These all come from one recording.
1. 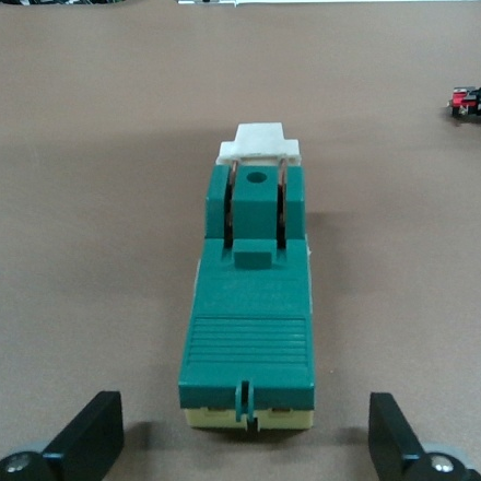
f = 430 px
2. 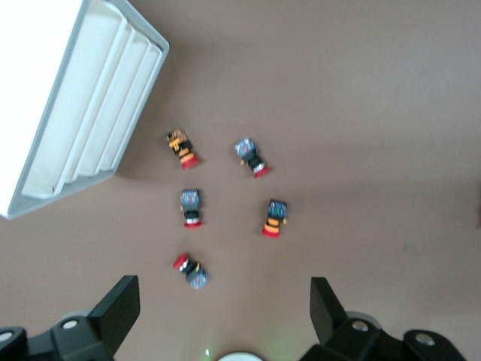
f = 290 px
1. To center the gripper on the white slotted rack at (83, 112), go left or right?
left
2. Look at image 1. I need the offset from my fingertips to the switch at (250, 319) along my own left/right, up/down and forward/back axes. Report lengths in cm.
0.2 to the right, 4.2 up, 1.1 back
